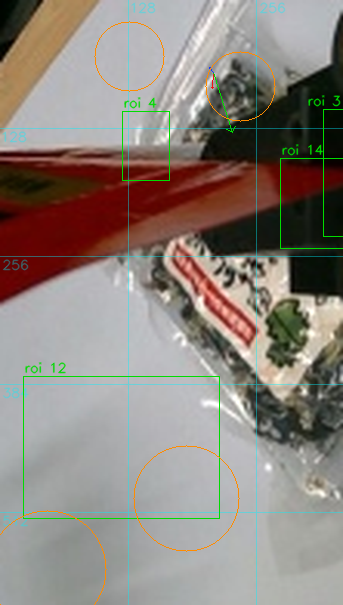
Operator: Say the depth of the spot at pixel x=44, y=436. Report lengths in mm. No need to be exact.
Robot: 537
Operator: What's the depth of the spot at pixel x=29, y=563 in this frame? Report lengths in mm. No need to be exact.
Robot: 561
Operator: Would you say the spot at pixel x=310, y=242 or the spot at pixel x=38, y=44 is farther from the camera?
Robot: spot at pixel x=38, y=44
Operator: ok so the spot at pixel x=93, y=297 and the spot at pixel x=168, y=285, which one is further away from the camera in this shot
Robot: spot at pixel x=93, y=297
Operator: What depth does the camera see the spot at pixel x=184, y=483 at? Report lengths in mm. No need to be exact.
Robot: 426
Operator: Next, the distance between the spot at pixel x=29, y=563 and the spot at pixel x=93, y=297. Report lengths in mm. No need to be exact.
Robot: 235
